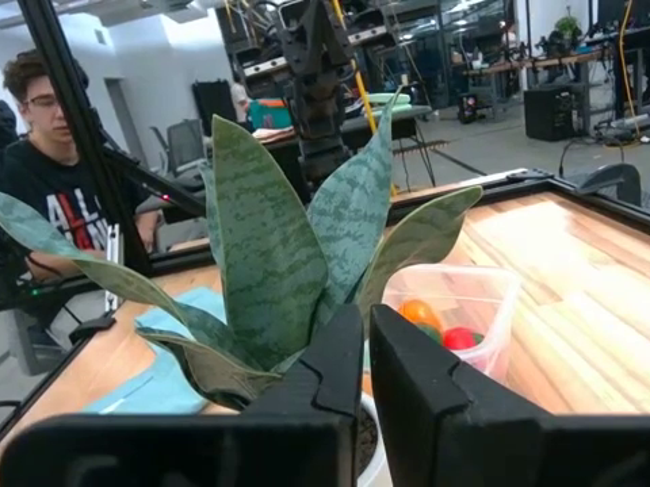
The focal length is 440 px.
Q1. From the camera, how far is the tupperware located at (455,314)?
A1. 0.380 m

Q2. Depth check: is the surface at (149,399) in front of the surface at (62,372) from the camera's point of view? Yes or no?
A2. Yes

Q3. Which one is closer up, the surface at (102,364) or the surface at (633,22)?
A3. The surface at (102,364)

Q4. How much farther off is the surface at (549,42) than the surface at (547,319)?
A4. 3.543 m

Q5. The surface at (549,117) is how far from the camera?
A5. 4.085 m

